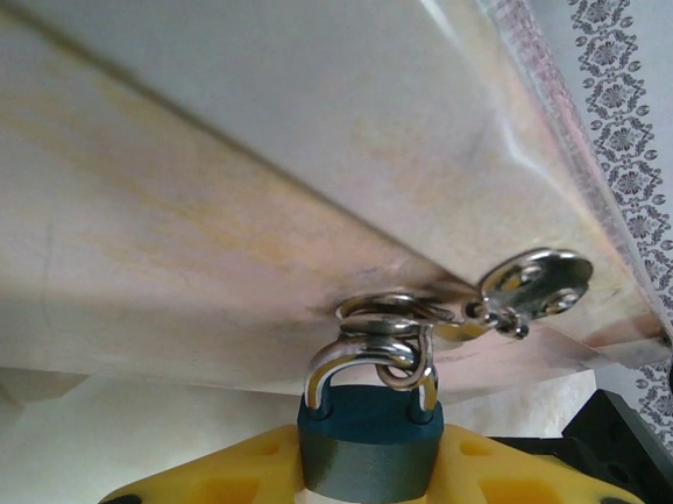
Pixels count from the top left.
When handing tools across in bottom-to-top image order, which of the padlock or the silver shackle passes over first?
the padlock
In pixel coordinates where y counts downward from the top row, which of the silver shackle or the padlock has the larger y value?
the padlock
